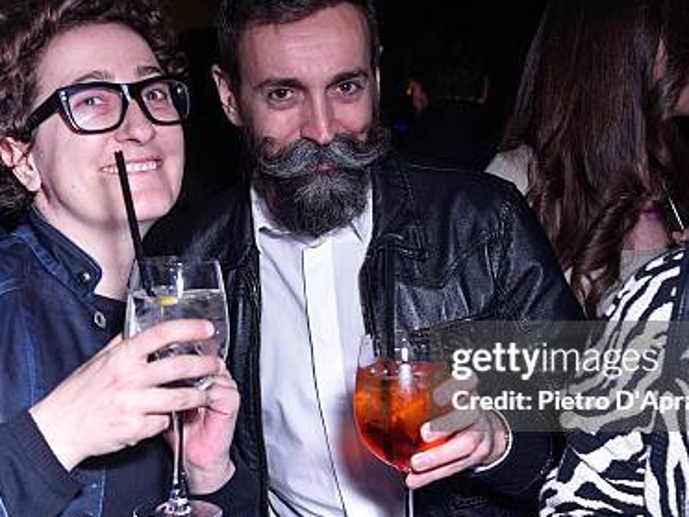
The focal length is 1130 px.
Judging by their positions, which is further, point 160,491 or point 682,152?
point 682,152

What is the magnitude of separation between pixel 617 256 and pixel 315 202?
83 centimetres

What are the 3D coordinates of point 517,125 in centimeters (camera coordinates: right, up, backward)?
(45, 34, -291)

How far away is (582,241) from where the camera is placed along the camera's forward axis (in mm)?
2651

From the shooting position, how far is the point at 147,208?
1.74m

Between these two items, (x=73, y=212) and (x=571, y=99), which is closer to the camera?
(x=73, y=212)

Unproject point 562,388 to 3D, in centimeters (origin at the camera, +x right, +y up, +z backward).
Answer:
(34, -20, -174)

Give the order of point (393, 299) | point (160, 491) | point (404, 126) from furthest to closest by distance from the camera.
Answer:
point (404, 126) > point (393, 299) > point (160, 491)

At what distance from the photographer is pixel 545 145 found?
2.79 metres

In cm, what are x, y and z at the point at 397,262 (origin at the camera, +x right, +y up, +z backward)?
(10, -1, -218)

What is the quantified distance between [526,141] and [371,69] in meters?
0.67

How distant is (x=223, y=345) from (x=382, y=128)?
0.86 meters

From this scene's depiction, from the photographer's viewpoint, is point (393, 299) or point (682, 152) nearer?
point (393, 299)

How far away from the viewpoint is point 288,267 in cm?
227

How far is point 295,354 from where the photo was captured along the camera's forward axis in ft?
7.19

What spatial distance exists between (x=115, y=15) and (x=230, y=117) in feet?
2.16

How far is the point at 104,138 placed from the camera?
5.75 ft

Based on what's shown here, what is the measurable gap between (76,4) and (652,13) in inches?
58.6

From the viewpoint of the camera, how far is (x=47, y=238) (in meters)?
1.77

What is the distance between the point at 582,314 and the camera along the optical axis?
223 cm

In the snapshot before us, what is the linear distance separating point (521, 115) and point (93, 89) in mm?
1425

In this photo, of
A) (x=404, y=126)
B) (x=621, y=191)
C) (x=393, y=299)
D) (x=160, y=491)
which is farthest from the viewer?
(x=404, y=126)

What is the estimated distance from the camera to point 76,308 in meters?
1.74
